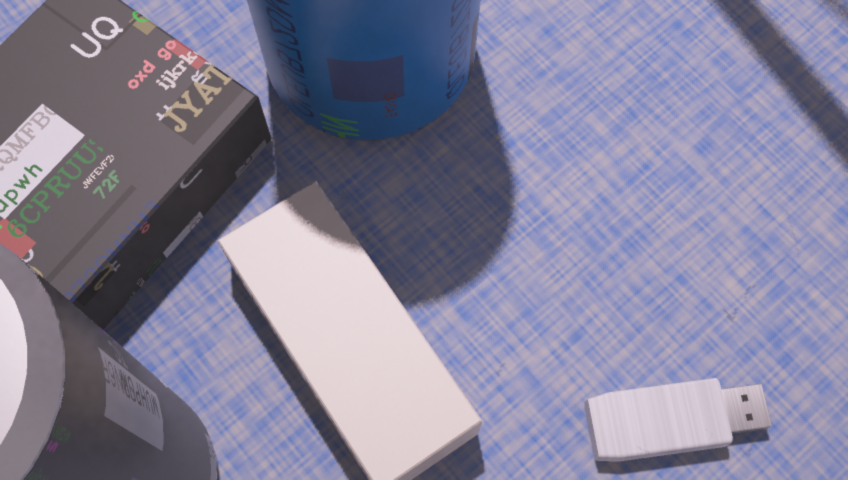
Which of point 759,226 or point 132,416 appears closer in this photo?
point 132,416

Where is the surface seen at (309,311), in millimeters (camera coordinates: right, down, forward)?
(-30, 19, 271)

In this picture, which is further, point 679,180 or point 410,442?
point 679,180

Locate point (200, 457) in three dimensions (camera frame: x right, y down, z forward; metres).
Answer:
(-0.056, 0.054, 0.254)

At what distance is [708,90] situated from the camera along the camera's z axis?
31.9 cm

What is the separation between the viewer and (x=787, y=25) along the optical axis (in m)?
0.327

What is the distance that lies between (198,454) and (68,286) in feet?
0.187

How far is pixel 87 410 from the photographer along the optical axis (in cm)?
16.7

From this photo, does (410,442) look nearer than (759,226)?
Yes

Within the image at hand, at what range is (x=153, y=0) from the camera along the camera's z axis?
329mm

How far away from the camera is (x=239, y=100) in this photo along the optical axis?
0.934ft

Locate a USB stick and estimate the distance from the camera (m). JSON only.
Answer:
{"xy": [672, 418], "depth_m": 0.276}

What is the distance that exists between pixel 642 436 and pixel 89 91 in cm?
18.0

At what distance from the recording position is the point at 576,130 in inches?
12.36

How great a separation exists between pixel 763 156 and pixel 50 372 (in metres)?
0.229

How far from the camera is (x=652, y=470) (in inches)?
10.99

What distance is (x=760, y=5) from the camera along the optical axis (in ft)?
1.081

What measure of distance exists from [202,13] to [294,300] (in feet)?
0.364
